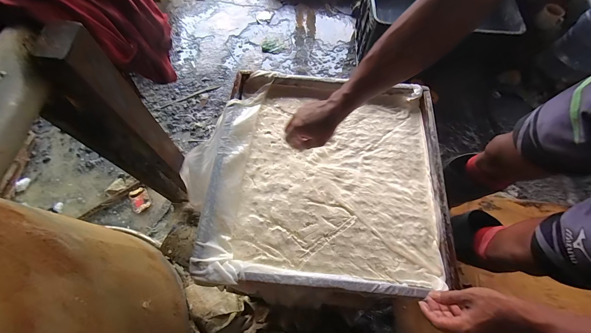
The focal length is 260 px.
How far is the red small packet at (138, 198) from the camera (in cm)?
103.3
